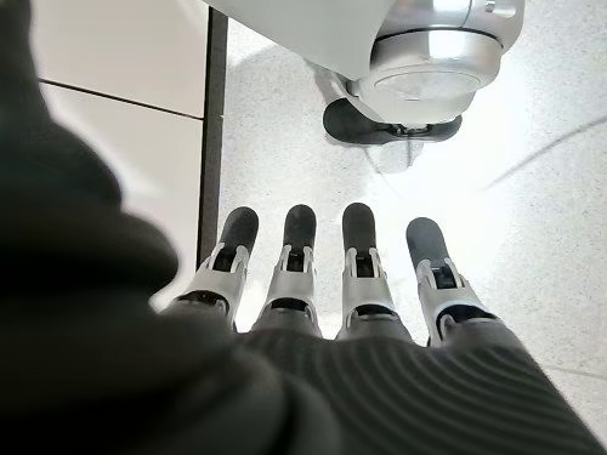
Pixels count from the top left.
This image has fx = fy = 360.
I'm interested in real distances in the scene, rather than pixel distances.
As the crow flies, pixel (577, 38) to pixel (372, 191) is 30.0 cm.
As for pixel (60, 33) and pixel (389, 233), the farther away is pixel (389, 233).
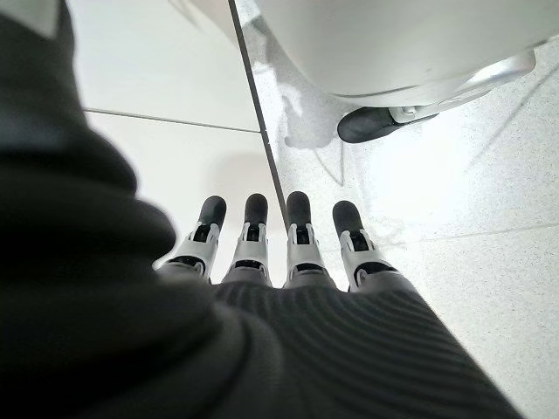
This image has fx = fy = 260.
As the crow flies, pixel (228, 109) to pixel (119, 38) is 18.8 cm.
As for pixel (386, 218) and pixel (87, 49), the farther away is pixel (386, 218).
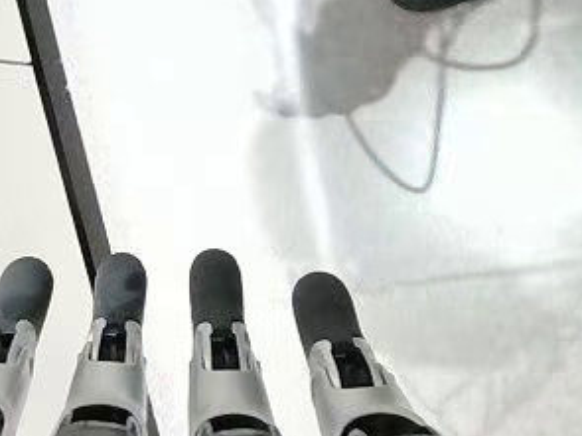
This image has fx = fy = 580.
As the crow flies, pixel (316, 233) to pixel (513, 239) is 16.1 cm.
